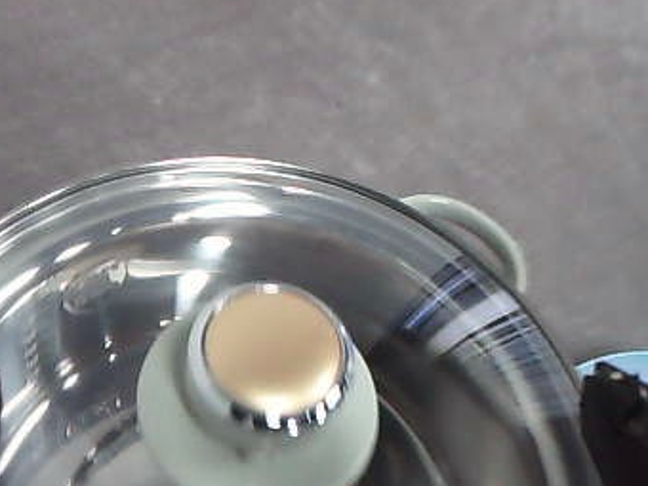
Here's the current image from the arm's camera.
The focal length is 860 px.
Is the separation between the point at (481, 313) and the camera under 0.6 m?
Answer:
yes
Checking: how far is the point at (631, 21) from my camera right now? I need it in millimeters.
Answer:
approximately 726 mm
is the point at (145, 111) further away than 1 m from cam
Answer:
no
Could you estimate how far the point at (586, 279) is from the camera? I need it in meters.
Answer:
approximately 0.538 m
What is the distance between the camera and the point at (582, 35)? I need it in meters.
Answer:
approximately 0.702 m
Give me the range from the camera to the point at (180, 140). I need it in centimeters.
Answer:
approximately 54.8 cm
